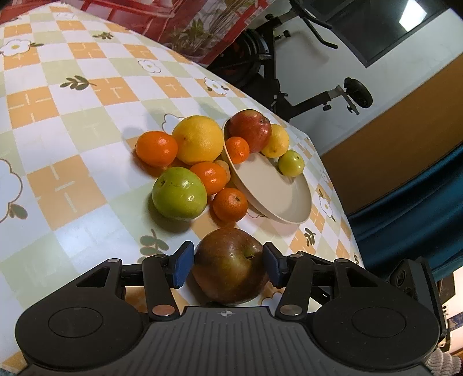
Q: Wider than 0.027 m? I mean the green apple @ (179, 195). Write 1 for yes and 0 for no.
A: 1
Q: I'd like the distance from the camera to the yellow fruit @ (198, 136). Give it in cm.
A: 20.7 cm
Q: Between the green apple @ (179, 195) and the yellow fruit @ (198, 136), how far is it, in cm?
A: 7.2 cm
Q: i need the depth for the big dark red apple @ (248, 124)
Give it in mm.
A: 286 mm
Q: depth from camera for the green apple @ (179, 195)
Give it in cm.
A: 16.6 cm
